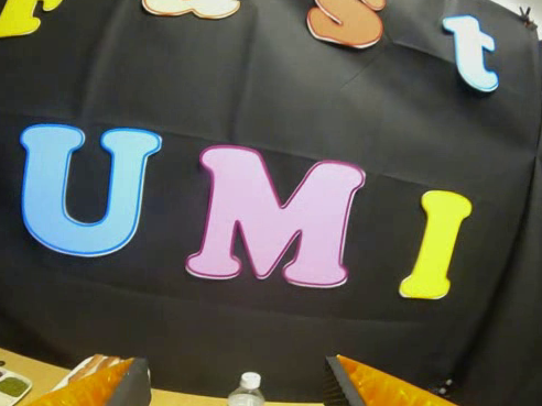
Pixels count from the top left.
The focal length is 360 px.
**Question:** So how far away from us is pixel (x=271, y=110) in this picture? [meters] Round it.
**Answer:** 0.75 m

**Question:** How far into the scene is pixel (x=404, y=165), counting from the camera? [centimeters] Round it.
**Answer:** 80 cm

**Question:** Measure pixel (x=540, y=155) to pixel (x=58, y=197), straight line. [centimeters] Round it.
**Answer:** 130 cm

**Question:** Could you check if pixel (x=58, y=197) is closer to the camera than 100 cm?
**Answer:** yes

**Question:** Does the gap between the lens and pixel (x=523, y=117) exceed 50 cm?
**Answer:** yes

